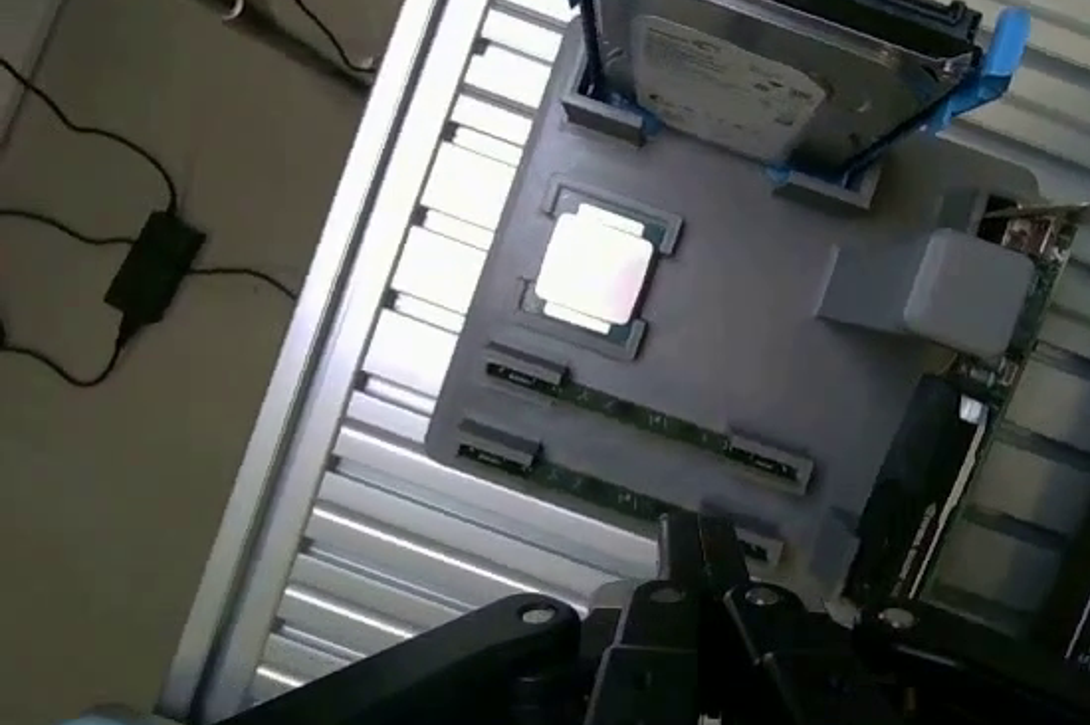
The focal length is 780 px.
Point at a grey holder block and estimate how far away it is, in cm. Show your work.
Position in the image: (948, 288)
Endpoints: (914, 336), (940, 228)
Size in pixels = sqrt((940 - 914)^2 + (336 - 228)^2) = 111 px
Actual size: about 2.9 cm
Depth = focal length * actual size / size in pixels = 780 * 2.9 / 111 = 20.4 cm
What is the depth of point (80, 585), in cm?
125.0
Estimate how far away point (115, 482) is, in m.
1.241
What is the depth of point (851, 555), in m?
0.309
